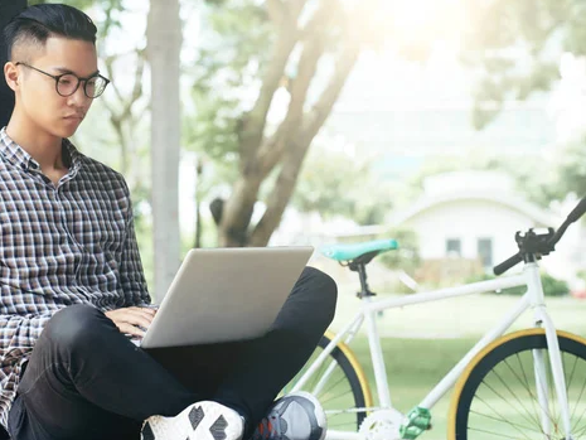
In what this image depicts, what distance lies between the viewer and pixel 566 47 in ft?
52.9

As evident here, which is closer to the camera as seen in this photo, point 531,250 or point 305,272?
point 305,272

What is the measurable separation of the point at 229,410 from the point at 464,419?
1.54 m

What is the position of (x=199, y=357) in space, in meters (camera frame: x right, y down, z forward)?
(-0.20, 0.30, 2.43)

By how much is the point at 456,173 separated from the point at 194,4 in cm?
3236

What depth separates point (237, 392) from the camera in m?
2.29

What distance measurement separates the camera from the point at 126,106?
16.4m

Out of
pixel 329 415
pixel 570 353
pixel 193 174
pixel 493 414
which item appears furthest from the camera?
pixel 193 174

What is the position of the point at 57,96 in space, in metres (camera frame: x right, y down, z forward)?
(-0.55, -0.29, 2.57)

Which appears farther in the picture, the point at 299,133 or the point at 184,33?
the point at 184,33

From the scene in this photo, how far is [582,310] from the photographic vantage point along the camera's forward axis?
2012 cm

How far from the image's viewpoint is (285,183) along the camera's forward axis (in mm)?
11142

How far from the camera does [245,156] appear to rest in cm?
1107

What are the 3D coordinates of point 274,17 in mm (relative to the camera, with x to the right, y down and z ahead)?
(-196, -2101, 11518)

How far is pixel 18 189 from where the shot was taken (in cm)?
261

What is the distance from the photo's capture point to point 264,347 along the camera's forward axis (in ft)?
7.97

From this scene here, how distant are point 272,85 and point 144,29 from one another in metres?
5.42

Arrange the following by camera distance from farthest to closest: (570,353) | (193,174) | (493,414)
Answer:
(193,174), (493,414), (570,353)

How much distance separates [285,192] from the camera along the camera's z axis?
11142mm

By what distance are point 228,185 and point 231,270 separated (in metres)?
25.0

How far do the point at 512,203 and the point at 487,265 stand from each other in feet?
20.7

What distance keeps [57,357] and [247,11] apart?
512 inches

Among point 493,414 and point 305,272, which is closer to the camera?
point 305,272
